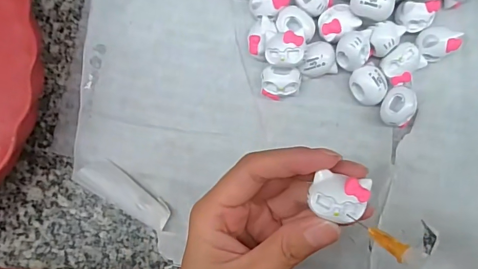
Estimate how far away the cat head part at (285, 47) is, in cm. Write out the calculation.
Opposite edges: (264, 49), (305, 49)
True span ≈ 2.5 cm
Span in the image = 305 − 264 = 41 px
Focal length ≈ 400 px
Depth = focal length × true span ÷ span in the image = 400 × 2.5 ÷ 41 = 24.4 cm
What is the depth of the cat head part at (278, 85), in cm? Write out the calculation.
Opposite edges: (260, 82), (301, 82)
True span ≈ 2.6 cm
Span in the image = 301 − 260 = 41 px
Depth = focal length × true span ÷ span in the image = 400 × 2.6 ÷ 41 = 25.4 cm
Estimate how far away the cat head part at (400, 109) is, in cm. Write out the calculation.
Opposite edges: (398, 85), (398, 127)
True span ≈ 2.7 cm
Span in the image = 127 − 85 = 42 px
Depth = focal length × true span ÷ span in the image = 400 × 2.7 ÷ 42 = 25.7 cm
